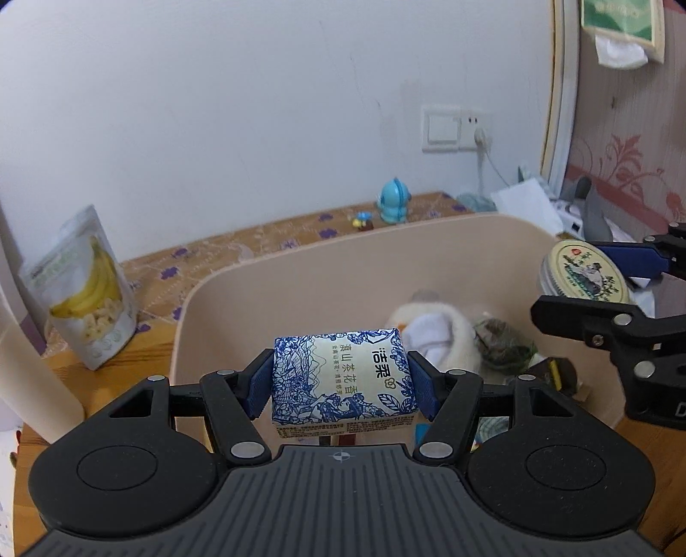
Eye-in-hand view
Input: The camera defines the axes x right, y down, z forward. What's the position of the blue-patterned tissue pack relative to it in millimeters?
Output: (-2, 42, 124)
